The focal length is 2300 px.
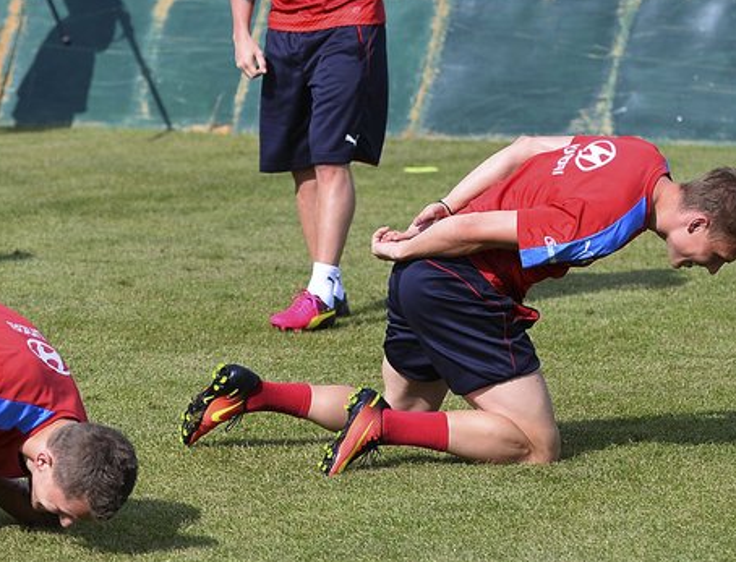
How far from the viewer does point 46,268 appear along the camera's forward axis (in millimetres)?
9703

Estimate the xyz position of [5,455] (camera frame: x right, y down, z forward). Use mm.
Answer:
(-860, 417, 5441)

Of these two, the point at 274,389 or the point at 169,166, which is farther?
the point at 169,166

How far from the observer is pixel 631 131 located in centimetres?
1306

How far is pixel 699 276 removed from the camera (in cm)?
972

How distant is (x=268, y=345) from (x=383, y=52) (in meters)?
1.47

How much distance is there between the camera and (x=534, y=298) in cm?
920

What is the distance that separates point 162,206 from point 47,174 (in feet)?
4.47

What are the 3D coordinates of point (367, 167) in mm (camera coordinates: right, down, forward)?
(-4, -621, 12607)

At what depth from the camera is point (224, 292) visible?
30.2 ft

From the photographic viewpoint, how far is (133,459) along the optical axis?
207 inches

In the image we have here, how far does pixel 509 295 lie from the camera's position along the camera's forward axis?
6589mm

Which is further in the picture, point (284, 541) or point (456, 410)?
point (456, 410)

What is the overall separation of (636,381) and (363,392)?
149cm

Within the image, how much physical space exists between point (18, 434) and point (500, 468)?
177 centimetres

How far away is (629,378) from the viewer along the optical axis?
7827mm

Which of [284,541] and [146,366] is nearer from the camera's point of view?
[284,541]

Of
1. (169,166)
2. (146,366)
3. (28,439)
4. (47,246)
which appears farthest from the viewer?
(169,166)

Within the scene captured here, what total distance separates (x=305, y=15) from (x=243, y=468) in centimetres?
294

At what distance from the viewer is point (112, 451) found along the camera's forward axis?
17.0 ft

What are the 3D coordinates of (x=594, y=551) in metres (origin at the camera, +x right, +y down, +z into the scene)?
(0.56, 0.67, 5.81)

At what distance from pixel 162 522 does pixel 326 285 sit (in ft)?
8.85

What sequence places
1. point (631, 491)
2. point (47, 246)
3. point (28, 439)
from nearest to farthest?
1. point (28, 439)
2. point (631, 491)
3. point (47, 246)
